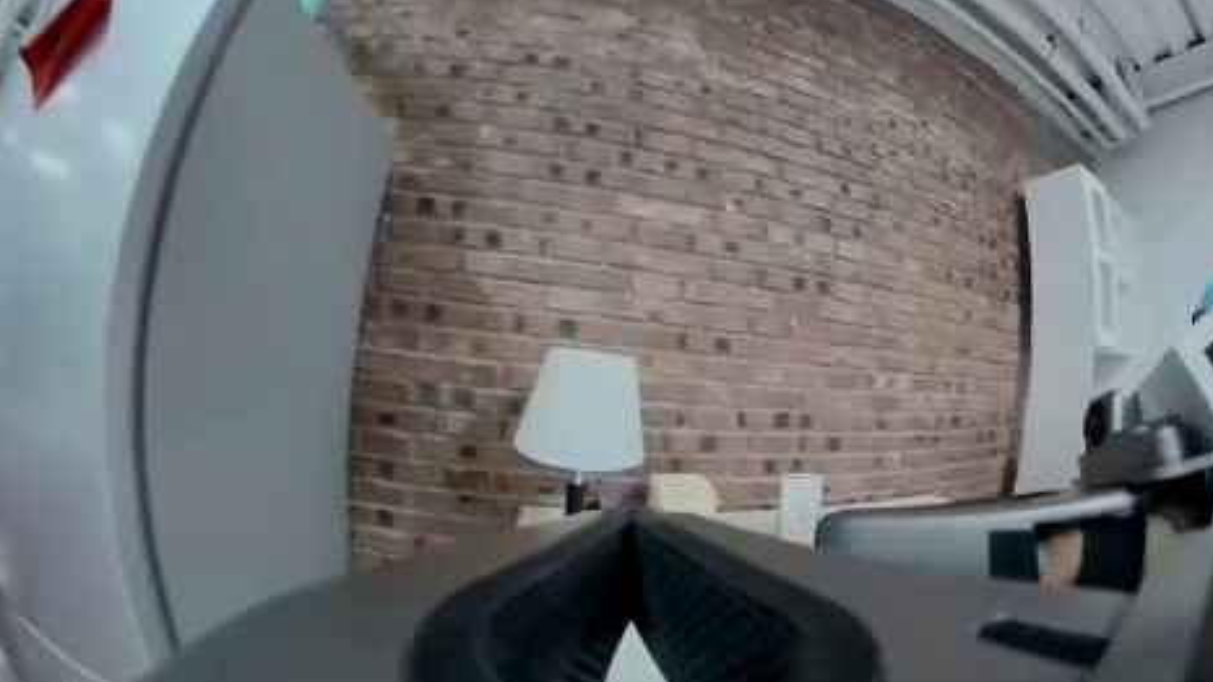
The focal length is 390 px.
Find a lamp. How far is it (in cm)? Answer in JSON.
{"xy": [579, 412], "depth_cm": 55.6}
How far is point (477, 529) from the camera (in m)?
0.77
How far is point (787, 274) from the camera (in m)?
0.95
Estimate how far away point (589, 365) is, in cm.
57.7
